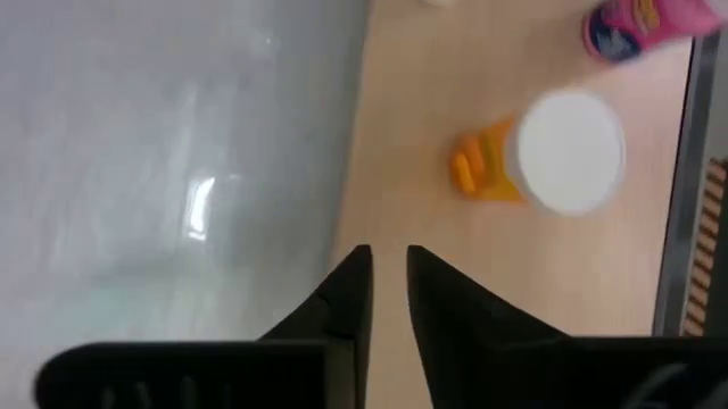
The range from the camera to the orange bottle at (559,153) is 0.134 m.
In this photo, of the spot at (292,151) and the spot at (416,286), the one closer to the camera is the spot at (416,286).
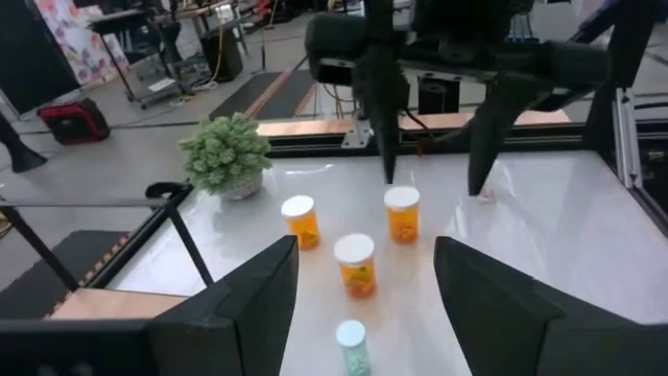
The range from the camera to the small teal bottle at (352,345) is 0.307 m.
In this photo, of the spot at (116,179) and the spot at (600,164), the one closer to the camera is the spot at (600,164).
